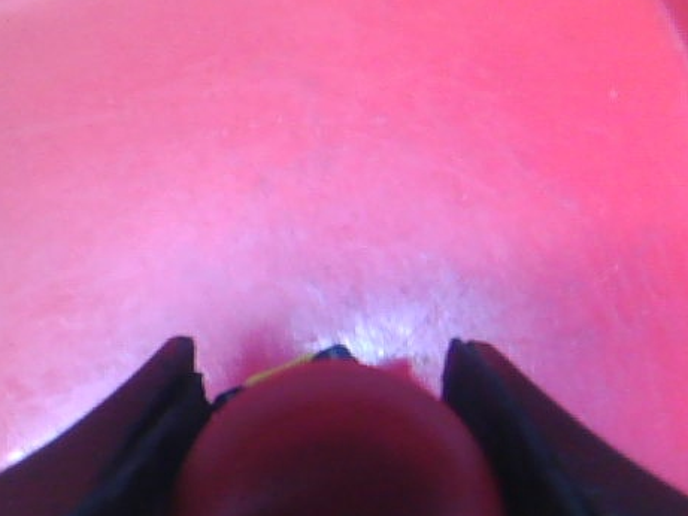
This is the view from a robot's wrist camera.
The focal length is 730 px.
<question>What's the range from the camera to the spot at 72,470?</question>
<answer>approx. 3.1 inches</answer>
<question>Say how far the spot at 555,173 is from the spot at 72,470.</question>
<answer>approx. 5.1 inches</answer>
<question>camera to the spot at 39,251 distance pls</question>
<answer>approx. 6.3 inches</answer>
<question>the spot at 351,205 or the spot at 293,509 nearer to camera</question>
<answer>the spot at 293,509</answer>
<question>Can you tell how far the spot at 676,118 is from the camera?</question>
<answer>approx. 6.9 inches</answer>
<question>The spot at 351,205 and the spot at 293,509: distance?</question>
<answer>approx. 3.7 inches</answer>
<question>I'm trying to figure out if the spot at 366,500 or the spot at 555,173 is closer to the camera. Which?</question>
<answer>the spot at 366,500</answer>
